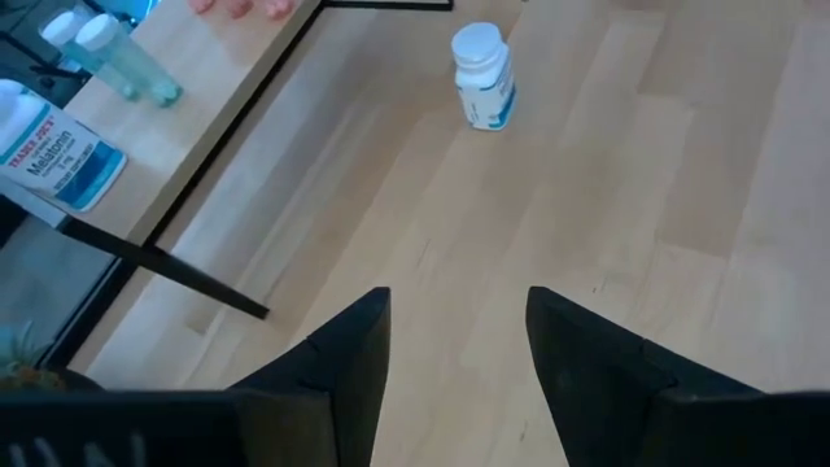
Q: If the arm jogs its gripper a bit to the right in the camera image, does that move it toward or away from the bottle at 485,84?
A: toward
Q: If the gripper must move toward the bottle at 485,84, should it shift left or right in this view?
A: right
